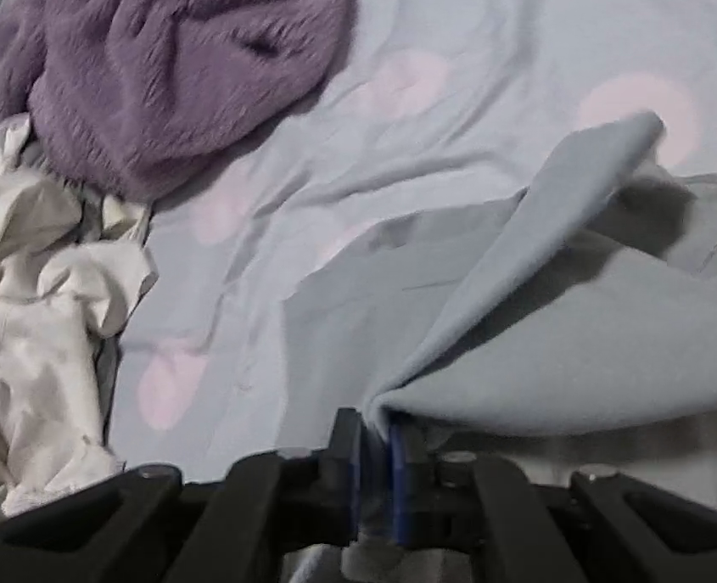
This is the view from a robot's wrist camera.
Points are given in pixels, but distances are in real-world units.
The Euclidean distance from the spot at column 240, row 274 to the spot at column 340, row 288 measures 11 cm.
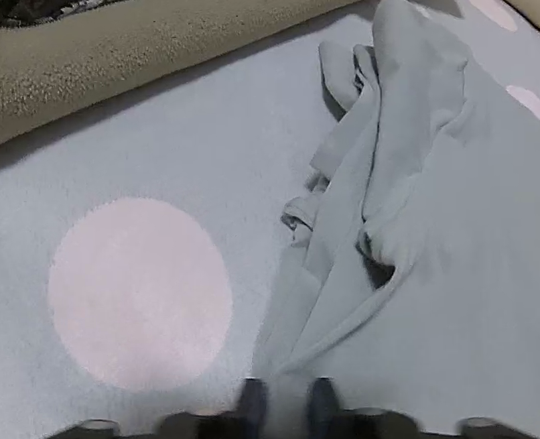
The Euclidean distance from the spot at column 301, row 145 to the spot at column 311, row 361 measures 12 cm.
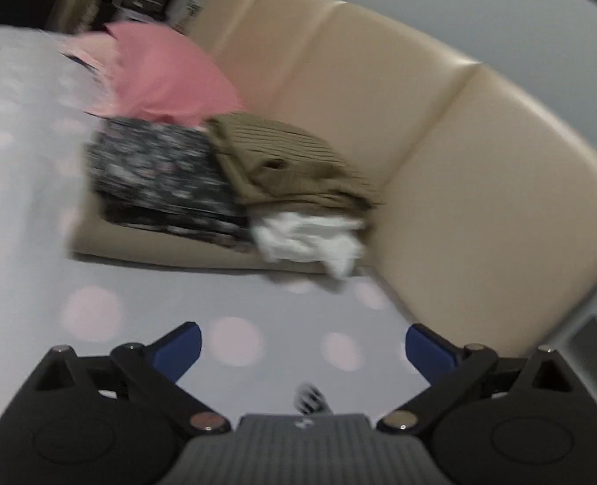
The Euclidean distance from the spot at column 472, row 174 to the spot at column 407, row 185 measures 14 cm.
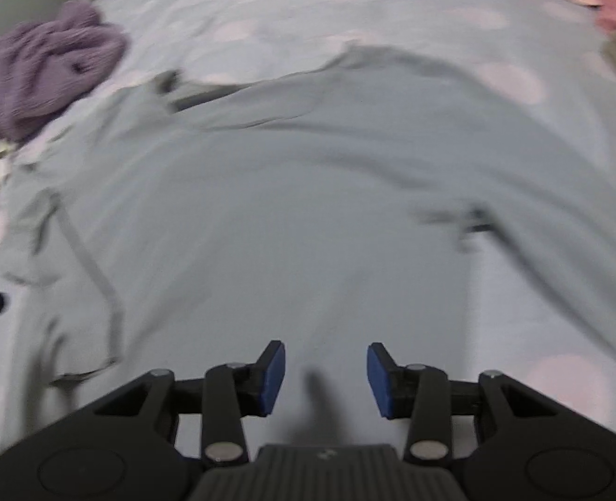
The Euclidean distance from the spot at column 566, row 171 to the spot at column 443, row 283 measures 15 cm.
